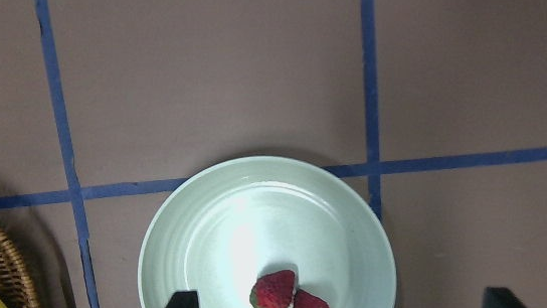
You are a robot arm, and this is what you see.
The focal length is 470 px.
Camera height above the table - 14.0 inches
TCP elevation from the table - 8.1 inches
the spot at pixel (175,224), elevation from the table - 0.6 inches
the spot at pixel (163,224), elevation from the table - 0.8 inches
